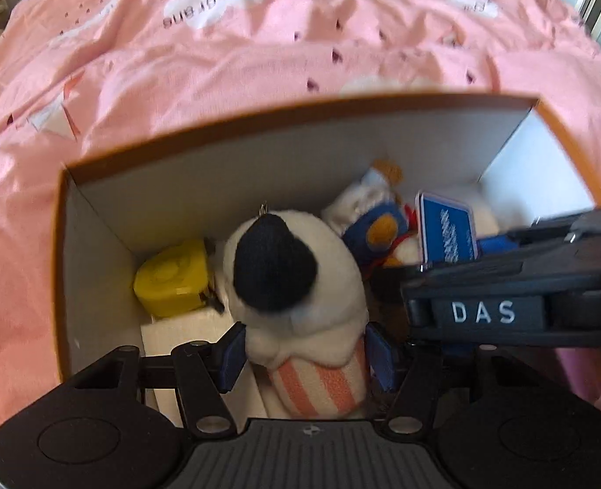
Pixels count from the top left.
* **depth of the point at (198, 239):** 205 mm
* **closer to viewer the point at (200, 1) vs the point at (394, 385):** the point at (394, 385)
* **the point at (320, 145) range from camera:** 167 mm
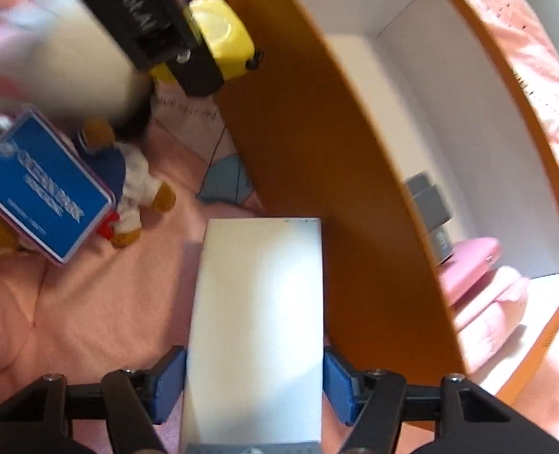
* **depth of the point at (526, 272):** 287 mm
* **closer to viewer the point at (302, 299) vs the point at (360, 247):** the point at (302, 299)
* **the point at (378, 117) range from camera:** 314 mm
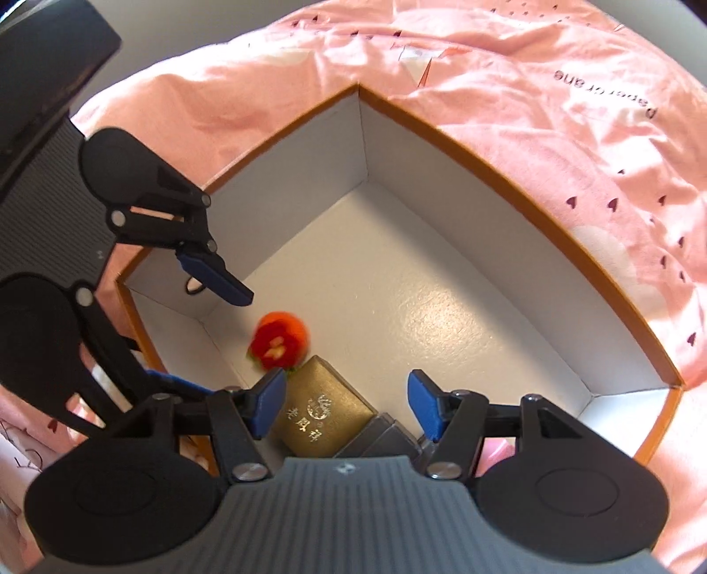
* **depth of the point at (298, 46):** 467 mm
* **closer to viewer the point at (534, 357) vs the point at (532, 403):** the point at (532, 403)
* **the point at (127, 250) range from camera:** 302 mm
